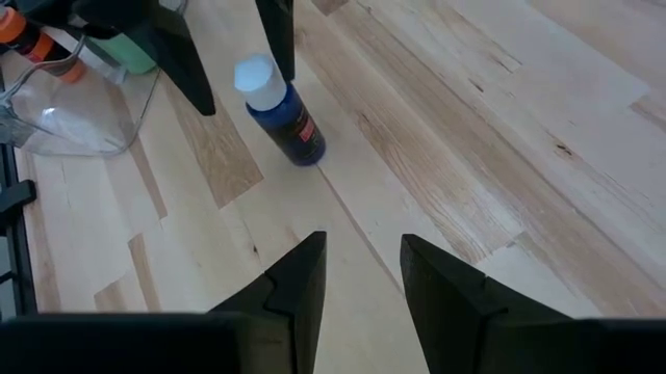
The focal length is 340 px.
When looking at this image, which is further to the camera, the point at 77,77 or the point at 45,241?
the point at 77,77

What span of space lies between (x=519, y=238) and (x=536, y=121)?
8.8 cm

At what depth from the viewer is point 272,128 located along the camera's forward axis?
22.6 cm

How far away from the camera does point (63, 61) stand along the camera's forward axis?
295 mm

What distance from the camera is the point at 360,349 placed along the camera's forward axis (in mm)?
219

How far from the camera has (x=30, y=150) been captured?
37.1 cm

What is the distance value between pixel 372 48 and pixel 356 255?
0.184 m

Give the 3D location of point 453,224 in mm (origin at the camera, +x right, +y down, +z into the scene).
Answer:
(81, 24, 232)

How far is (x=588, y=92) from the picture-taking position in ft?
0.788

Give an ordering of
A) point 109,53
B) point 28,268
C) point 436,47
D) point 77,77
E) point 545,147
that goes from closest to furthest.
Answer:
point 545,147
point 436,47
point 28,268
point 109,53
point 77,77

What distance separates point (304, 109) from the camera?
23.8 cm

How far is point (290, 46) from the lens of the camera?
0.185m

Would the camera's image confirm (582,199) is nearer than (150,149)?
Yes

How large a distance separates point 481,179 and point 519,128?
1.91 inches

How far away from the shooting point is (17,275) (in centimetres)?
31.0

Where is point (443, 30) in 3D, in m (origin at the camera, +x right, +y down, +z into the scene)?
(0.093, -0.137, 0.290)

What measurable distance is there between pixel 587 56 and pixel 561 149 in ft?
0.262
